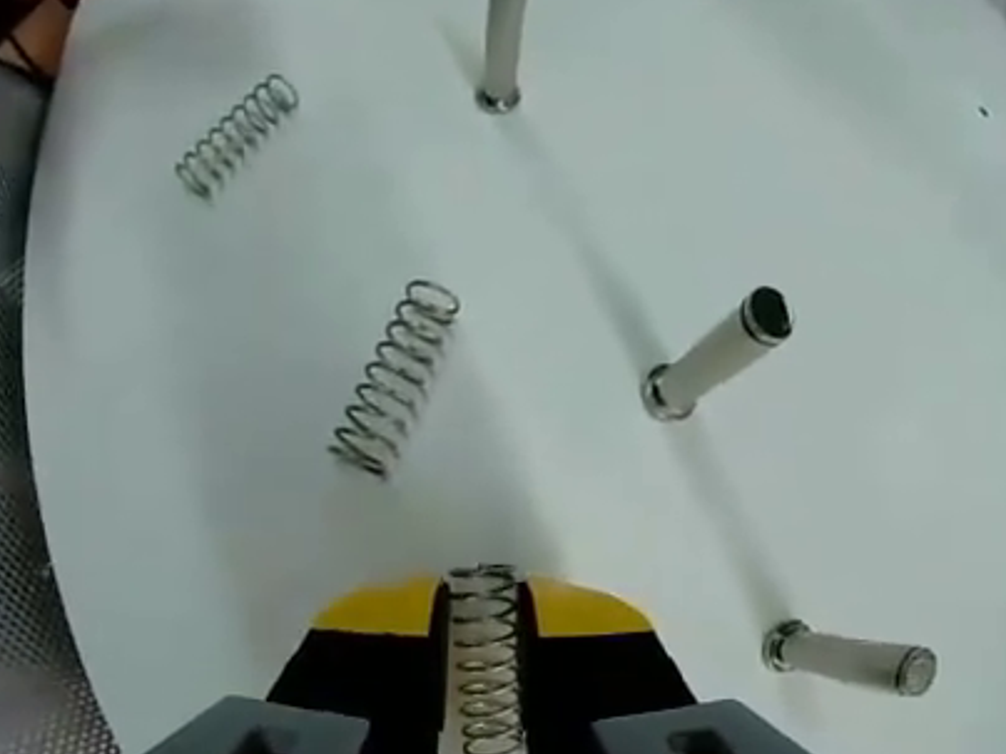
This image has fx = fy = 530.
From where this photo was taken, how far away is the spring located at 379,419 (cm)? 13.9 cm.
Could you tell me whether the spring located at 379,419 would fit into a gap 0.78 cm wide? No.
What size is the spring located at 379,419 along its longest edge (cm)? 5.6 cm.
